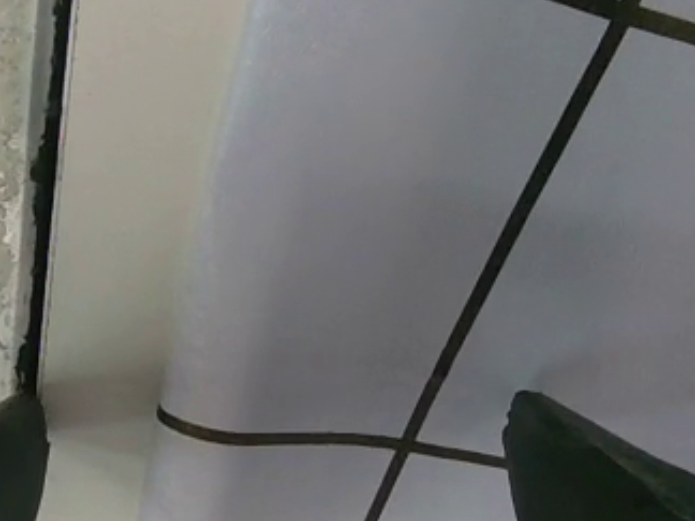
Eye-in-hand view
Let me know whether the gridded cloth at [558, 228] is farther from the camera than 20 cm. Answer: No.
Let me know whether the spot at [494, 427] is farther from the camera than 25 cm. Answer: No.
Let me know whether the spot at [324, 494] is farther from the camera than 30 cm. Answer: No.
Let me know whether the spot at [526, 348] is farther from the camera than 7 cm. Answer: Yes.
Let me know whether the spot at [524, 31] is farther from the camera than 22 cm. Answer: No.
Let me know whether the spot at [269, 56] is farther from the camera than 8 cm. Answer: Yes.
